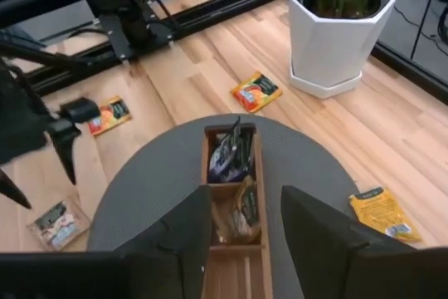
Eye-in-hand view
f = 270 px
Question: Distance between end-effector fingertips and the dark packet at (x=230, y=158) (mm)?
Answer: 219 mm.

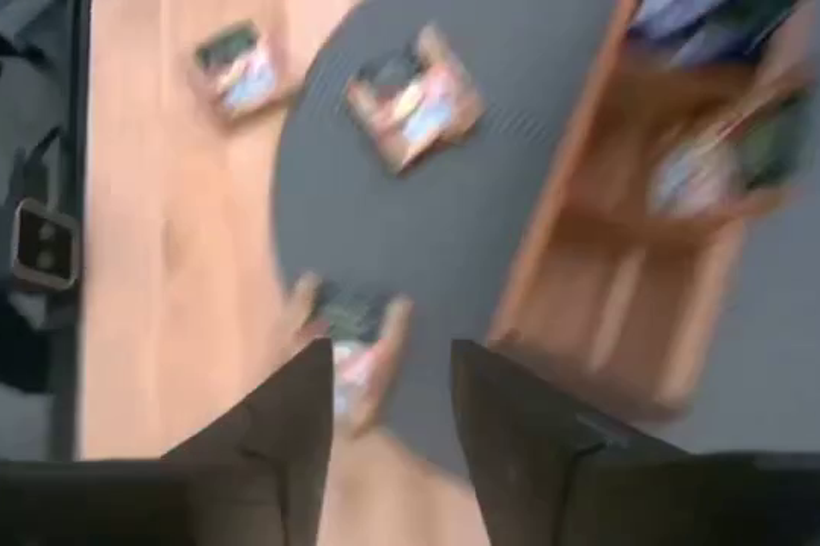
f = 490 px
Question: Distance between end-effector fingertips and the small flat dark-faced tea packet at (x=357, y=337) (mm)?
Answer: 157 mm.

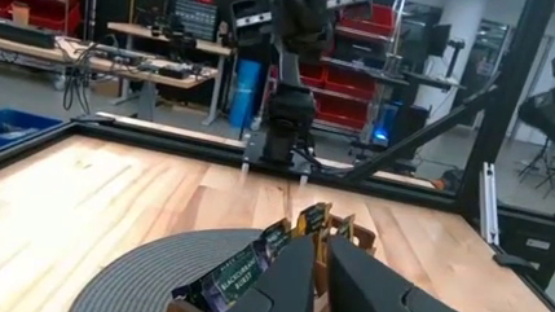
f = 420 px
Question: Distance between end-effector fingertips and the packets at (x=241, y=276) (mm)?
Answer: 189 mm.

